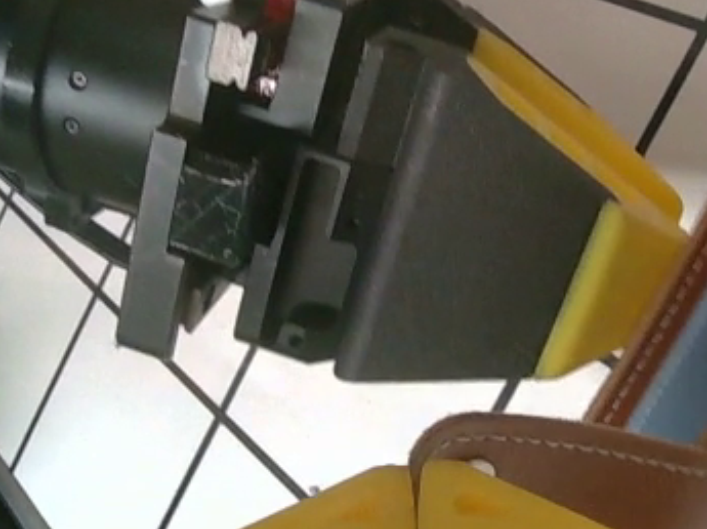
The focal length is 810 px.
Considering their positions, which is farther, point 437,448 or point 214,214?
point 214,214

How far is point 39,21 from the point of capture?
0.149 metres

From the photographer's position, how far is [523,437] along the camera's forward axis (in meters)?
0.098

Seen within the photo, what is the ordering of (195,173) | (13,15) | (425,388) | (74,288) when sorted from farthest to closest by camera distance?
(74,288), (425,388), (13,15), (195,173)

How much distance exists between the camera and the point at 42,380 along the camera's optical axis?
397 mm

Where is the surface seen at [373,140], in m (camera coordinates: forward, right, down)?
(0.134, 0.004, -0.021)

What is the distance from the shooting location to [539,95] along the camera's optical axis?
168mm

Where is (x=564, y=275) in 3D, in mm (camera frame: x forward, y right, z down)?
(135, 36, 2)

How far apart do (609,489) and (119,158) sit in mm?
103

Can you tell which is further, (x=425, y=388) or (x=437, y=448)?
(x=425, y=388)

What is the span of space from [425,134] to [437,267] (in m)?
0.023

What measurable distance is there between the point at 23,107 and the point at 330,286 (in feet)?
0.219

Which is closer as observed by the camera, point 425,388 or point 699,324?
point 699,324

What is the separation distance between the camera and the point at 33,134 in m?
0.156

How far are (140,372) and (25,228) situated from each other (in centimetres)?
12.3

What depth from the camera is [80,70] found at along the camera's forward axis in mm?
149

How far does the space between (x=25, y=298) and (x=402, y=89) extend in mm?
337

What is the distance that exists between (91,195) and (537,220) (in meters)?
0.091

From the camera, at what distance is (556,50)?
0.851 ft

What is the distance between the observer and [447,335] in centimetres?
14.1

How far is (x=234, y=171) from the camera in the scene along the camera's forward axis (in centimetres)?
12.8

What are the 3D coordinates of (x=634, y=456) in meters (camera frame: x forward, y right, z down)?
(0.106, 0.037, 0.025)

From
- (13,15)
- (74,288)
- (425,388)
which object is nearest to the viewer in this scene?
(13,15)
